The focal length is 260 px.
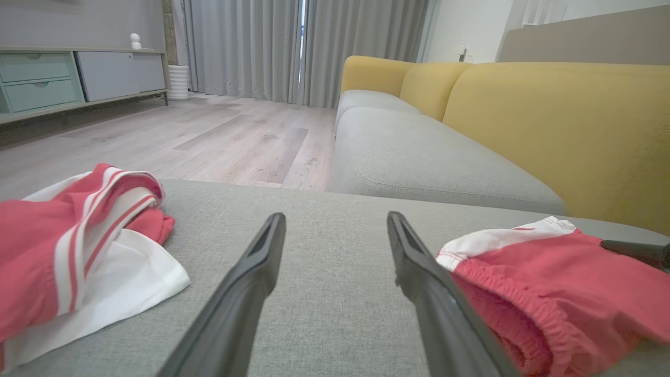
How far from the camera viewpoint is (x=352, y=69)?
259.2cm

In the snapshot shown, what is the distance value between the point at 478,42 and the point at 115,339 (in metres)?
2.374

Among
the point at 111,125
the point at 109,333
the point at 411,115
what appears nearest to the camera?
the point at 109,333

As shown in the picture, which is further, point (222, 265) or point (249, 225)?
point (249, 225)

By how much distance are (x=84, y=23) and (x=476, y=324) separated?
3.022 metres

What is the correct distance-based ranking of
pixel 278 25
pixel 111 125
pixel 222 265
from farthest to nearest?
pixel 278 25 > pixel 111 125 > pixel 222 265

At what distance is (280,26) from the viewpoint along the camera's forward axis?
10.270 feet

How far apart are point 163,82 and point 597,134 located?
3.070 meters

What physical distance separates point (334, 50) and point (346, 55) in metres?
0.166

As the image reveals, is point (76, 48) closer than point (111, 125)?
Yes

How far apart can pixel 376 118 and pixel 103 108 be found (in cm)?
246.9

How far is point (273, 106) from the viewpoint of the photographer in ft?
10.345

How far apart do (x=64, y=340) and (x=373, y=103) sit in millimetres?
1721

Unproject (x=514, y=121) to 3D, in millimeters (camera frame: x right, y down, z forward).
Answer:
(652, -285, 916)

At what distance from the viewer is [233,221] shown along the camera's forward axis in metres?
0.304

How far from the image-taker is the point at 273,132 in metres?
2.078

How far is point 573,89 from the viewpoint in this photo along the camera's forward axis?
0.698 meters

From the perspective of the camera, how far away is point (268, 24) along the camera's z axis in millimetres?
3117

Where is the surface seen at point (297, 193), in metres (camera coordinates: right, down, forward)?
(-0.059, -0.010, 0.396)

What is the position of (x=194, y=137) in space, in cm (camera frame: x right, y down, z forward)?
(-97.3, -43.2, 174.9)

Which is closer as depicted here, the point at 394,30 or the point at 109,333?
the point at 109,333

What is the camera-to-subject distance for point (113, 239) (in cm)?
21.0

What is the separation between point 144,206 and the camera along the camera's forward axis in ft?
0.819
